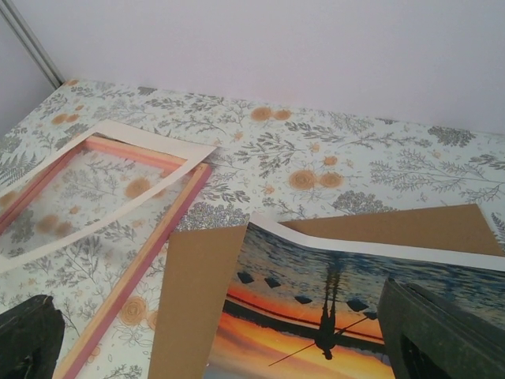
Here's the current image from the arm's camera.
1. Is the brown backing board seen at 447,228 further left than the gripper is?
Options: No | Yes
No
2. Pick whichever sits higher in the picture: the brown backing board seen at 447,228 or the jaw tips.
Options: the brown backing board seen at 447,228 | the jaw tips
the brown backing board seen at 447,228
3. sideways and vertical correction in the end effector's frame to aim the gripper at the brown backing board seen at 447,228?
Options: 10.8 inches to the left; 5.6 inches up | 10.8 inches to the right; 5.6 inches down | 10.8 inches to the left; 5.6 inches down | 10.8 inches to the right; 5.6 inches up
10.8 inches to the right; 5.6 inches down
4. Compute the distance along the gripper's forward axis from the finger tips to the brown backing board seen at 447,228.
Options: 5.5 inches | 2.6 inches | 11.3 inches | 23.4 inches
11.3 inches
